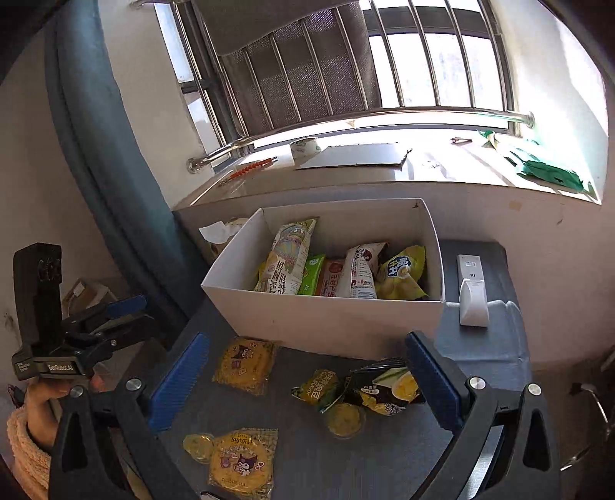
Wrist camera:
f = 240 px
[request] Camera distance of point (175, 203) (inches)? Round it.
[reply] 29 inches from the camera.
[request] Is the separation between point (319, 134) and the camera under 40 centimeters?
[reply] No
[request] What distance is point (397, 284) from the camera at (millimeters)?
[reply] It's roughly 290 millimeters from the lens.
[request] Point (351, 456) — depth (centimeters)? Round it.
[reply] Depth: 19 centimeters.
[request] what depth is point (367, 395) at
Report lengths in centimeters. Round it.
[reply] 19 centimeters or so.
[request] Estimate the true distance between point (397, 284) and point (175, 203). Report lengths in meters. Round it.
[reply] Somewhere around 0.76 meters.
